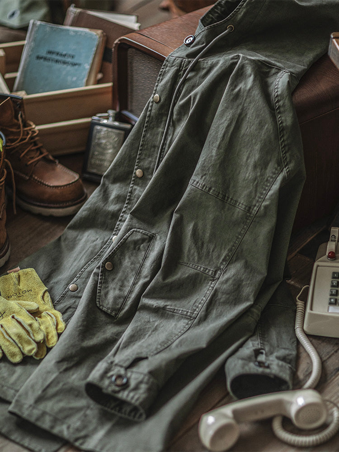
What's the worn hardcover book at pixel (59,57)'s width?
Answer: about 0.18 m
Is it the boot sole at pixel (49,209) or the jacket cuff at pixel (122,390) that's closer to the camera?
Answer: the jacket cuff
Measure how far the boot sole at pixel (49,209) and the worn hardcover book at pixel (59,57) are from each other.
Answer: about 0.47 m
